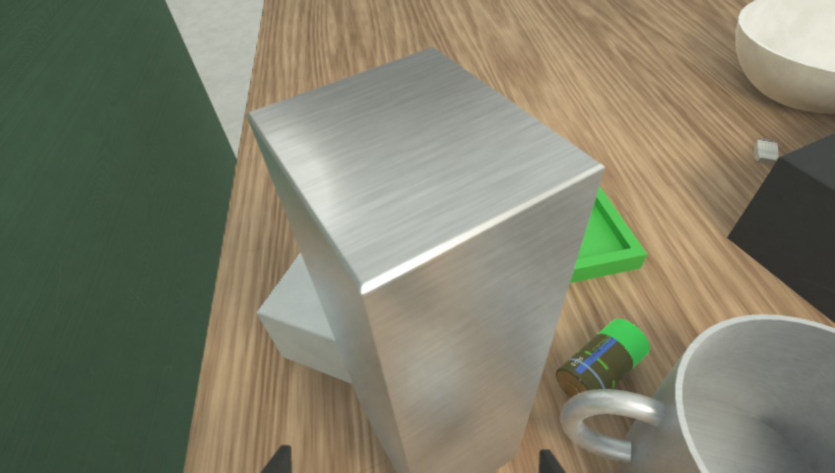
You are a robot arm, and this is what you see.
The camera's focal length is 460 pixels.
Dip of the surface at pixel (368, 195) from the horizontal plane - 0°
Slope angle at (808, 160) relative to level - 0°
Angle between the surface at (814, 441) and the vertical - 1°
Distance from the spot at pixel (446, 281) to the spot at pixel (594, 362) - 19 cm
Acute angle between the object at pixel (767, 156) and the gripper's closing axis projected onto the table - 67°
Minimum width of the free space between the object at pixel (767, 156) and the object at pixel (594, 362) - 22 cm
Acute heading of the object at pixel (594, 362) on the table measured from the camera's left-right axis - 38°
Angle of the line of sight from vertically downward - 42°
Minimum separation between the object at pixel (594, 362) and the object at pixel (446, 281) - 4 cm
